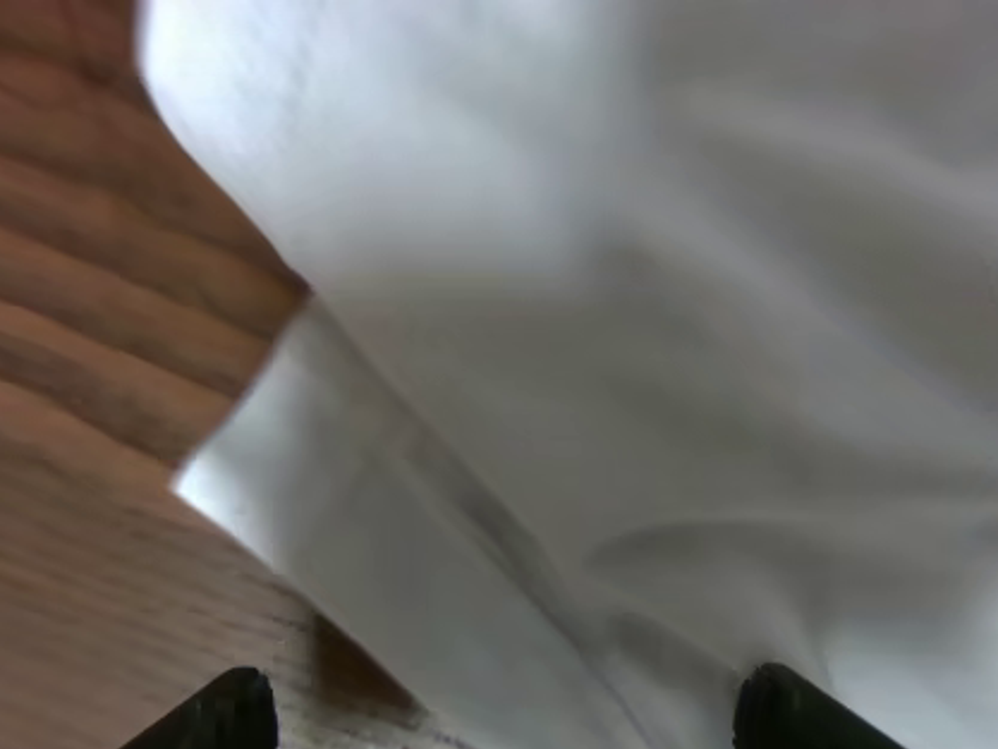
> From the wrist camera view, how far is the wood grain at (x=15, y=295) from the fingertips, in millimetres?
86
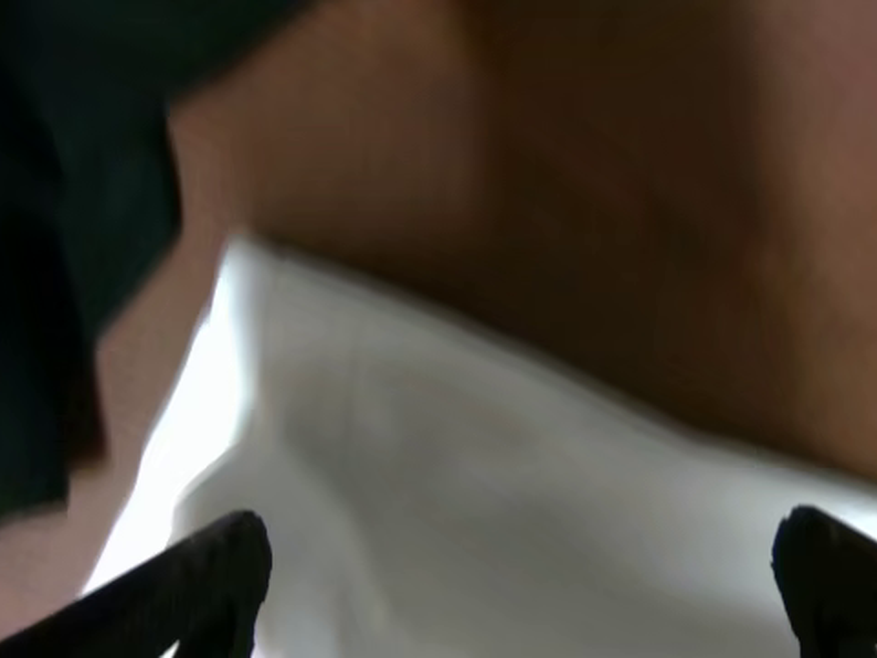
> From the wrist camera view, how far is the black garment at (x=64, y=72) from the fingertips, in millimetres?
129
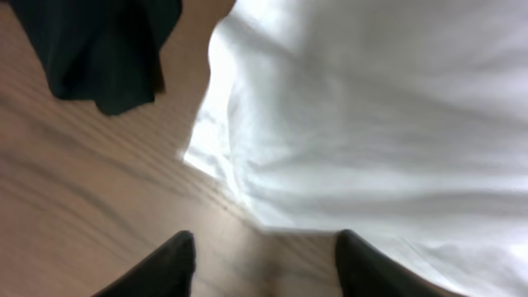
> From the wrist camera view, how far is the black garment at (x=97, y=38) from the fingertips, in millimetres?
150
